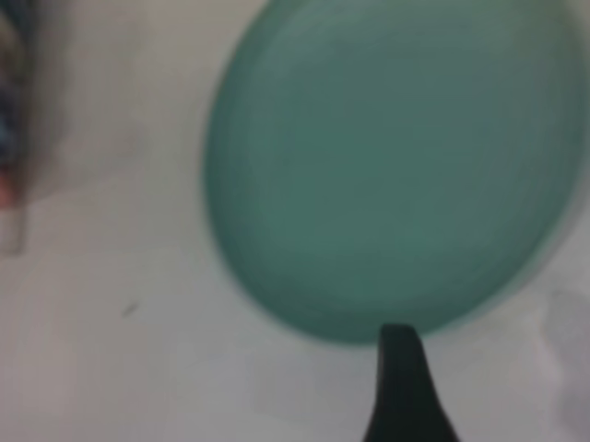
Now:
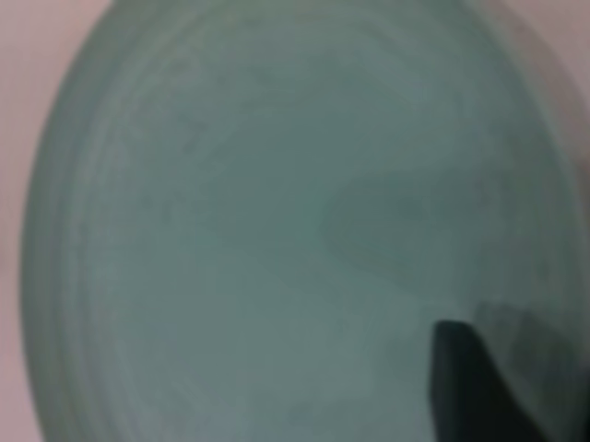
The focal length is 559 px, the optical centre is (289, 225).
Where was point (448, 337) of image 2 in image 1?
on the gripper
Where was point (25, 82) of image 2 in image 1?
[197, 31]
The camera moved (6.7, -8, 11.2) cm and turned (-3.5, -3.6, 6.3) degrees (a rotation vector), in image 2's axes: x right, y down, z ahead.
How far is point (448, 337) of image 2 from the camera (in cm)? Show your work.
Match in image 1: it moves with the camera, so can't triangulate
Depth ≈ 11.6 cm
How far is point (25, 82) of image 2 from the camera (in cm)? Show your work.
Match in image 1: (197, 31)
Lens distortion: small
With the camera's turn undone = (197, 31) rotated by (3.5, 3.6, -6.3) degrees = (208, 4)
Shift in x = 208 − 25 = 183 px
Pixels from centre = 208 − 289 = -81 px
Depth = (focal length × move right − pixels from centre × move ahead) / shift = (559 × 6.7 − (-81) × 11.2) / 183 = (3745.3 − (-907.2)) / 183 = 4652.5 / 183 = 25.4 cm
